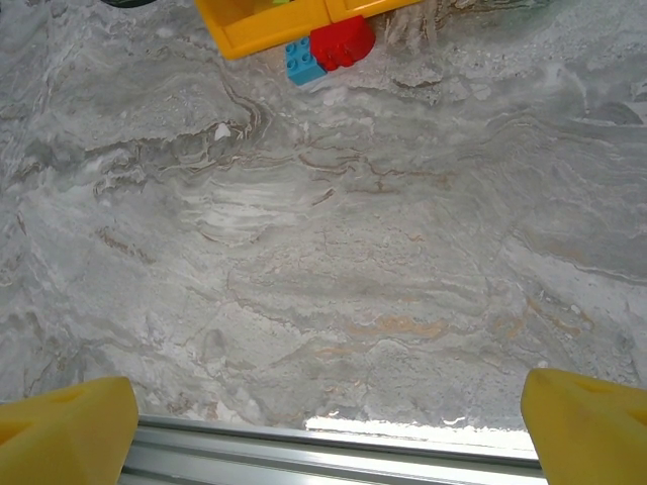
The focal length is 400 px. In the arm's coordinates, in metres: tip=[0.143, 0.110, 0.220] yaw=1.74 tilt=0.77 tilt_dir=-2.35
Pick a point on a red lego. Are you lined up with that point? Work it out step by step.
Red lego: pixel (342, 42)
Where the gripper would land if it went straight down: (477, 332)
Gap right in the picture ≈ -0.081 m
Gap up in the picture ≈ 0.231 m
Picture right, in the arm's axes = (cos(yaw), sin(yaw)) = (cos(1.74), sin(1.74)) = (-0.168, 0.986)
Picture up, in the arm's axes = (-sin(yaw), cos(yaw)) = (-0.986, -0.168)
Move = gap right × picture right + gap up × picture up = -0.081 × (-0.168, 0.986) + 0.231 × (-0.986, -0.168) = (-0.214, -0.119) m
New position = tip + move = (0.143, 0.110) + (-0.214, -0.119) = (-0.071, -0.009) m
Distance to move = √((-0.214)² + (-0.119)²) = 0.245 m
Lined up (within 0.02 m)? 0.245 ≥ 0.02, so no
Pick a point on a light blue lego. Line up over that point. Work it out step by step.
Light blue lego: pixel (301, 66)
Where the gripper would land if it went straight down: (477, 332)
Gap right in the picture ≈ -0.126 m
Gap up in the picture ≈ 0.231 m
Picture right, in the arm's axes = (cos(yaw), sin(yaw)) = (cos(1.74), sin(1.74)) = (-0.168, 0.986)
Picture up, in the arm's axes = (-sin(yaw), cos(yaw)) = (-0.986, -0.168)
Move = gap right × picture right + gap up × picture up = -0.126 × (-0.168, 0.986) + 0.231 × (-0.986, -0.168) = (-0.207, -0.163) m
New position = tip + move = (0.143, 0.110) + (-0.207, -0.163) = (-0.064, -0.053) m
Distance to move = √((-0.207)² + (-0.163)²) = 0.263 m
Already lined up (within 0.02 m)? 0.263 ≥ 0.02, so no
